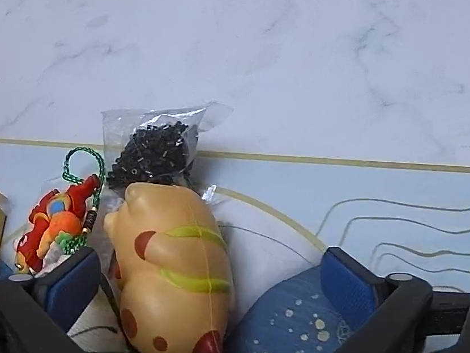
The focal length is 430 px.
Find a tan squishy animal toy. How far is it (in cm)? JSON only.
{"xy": [169, 264], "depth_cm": 15.0}
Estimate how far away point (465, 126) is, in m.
0.20
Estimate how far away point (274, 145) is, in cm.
22.6
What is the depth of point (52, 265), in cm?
17.0
